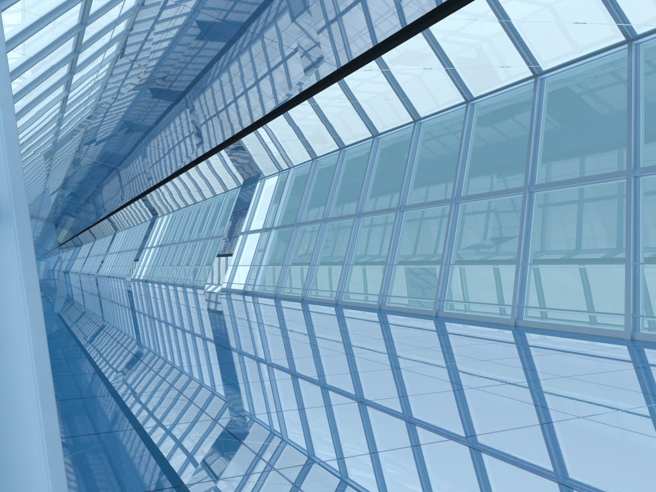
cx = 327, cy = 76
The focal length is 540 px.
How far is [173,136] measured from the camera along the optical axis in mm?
12723

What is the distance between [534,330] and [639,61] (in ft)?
15.1

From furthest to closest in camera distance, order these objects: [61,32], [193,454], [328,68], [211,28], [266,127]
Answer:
[266,127] → [61,32] → [328,68] → [211,28] → [193,454]

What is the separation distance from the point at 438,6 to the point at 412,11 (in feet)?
1.05

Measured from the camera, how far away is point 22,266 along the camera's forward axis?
850mm

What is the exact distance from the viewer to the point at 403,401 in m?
3.71

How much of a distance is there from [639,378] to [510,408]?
177 centimetres

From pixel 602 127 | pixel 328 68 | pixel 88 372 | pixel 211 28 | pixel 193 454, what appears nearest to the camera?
pixel 193 454

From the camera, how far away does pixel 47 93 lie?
11.4 m

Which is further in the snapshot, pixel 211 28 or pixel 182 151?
pixel 182 151

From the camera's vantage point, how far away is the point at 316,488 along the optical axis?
2238 millimetres

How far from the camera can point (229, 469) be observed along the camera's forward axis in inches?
96.3

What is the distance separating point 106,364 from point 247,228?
1504cm

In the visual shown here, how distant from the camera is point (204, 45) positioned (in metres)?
7.89

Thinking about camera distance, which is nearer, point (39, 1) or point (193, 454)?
point (193, 454)

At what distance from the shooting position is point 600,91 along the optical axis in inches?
2109

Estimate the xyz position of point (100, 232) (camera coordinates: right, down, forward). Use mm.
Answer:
(-21846, 14953, 52027)

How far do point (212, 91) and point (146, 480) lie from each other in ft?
24.5

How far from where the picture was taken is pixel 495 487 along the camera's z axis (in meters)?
2.25

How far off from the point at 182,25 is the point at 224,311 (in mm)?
6709

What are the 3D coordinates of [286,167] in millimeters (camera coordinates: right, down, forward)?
(-1537, 3368, 20179)

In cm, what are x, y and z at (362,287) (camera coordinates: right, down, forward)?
(235, 1448, 3721)

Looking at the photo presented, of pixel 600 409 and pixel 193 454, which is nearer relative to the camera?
pixel 193 454
